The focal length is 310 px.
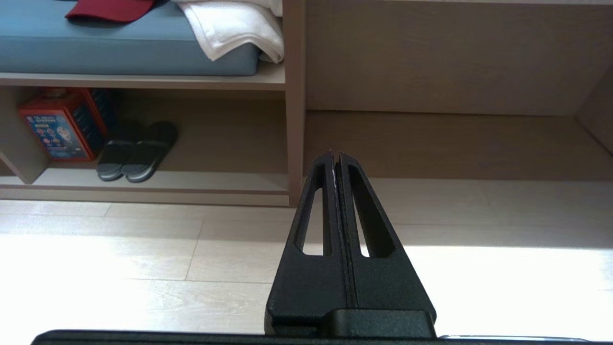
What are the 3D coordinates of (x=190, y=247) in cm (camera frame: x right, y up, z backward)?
(-33.0, -20.5, -87.3)

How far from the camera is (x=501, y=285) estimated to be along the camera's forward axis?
2.643 ft

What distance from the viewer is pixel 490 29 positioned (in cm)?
108.9

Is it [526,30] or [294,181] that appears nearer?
[294,181]

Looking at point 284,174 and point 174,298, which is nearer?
point 174,298

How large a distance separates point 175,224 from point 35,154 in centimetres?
48.1

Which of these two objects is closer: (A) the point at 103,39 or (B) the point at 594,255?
(A) the point at 103,39

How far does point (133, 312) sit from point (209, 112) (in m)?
0.735

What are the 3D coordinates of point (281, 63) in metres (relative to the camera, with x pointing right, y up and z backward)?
(-0.061, 0.259, -0.729)

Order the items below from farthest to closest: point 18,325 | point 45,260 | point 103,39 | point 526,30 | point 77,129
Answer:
point 526,30
point 77,129
point 45,260
point 18,325
point 103,39

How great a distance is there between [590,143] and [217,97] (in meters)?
1.477

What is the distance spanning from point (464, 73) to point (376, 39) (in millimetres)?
382

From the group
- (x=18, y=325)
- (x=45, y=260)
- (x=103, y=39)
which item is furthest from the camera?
(x=45, y=260)

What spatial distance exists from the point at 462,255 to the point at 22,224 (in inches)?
50.76

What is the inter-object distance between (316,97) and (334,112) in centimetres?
10.2

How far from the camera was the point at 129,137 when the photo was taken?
102.8 centimetres

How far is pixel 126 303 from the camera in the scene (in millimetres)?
760

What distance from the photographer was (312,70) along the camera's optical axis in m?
1.193

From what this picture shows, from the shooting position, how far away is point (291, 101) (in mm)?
702

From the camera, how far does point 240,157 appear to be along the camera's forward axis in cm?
102.8

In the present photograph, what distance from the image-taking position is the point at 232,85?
27.13 inches

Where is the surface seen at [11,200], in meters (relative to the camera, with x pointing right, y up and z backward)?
(-0.941, -0.082, -0.978)

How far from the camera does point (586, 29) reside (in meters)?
1.086
